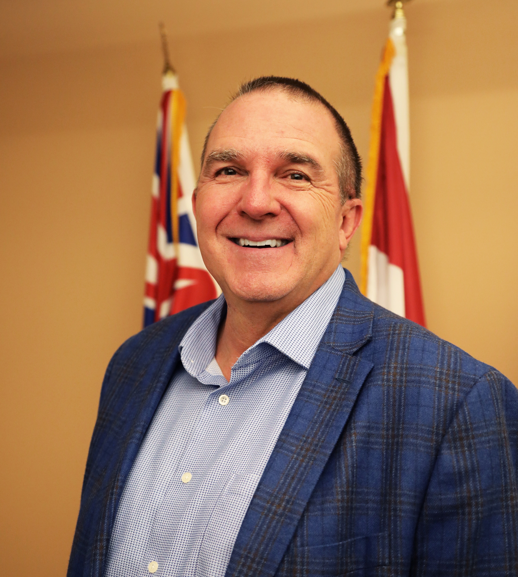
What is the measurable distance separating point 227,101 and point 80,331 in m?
1.38

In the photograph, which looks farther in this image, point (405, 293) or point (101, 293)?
point (101, 293)

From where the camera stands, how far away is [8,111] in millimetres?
2846

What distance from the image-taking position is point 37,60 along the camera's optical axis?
111 inches

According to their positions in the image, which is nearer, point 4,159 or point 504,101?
point 504,101

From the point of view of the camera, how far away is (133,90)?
2.70m

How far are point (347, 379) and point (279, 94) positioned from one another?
0.63m

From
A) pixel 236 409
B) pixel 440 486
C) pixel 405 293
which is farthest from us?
pixel 405 293

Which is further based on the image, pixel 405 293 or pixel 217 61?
pixel 217 61

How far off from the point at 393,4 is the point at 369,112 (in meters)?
0.44

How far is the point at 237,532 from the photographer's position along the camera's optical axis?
87 centimetres

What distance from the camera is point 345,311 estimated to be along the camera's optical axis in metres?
1.10

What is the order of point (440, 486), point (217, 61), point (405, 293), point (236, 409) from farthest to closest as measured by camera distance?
point (217, 61) → point (405, 293) → point (236, 409) → point (440, 486)

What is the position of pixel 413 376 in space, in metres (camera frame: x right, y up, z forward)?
(0.27, -0.16, 0.92)

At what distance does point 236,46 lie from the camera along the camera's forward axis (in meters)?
2.55

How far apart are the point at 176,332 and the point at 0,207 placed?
2.00 meters

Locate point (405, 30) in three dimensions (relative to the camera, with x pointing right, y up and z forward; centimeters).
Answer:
(66, 115, 232)

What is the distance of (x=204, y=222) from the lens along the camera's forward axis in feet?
3.72

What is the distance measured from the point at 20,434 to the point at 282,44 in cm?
239

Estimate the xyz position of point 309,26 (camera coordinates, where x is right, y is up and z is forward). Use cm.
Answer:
(24, 123, 246)

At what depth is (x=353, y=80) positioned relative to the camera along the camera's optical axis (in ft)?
7.91

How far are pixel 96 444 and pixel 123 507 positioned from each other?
0.92 feet

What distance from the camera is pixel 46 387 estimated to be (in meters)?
2.74
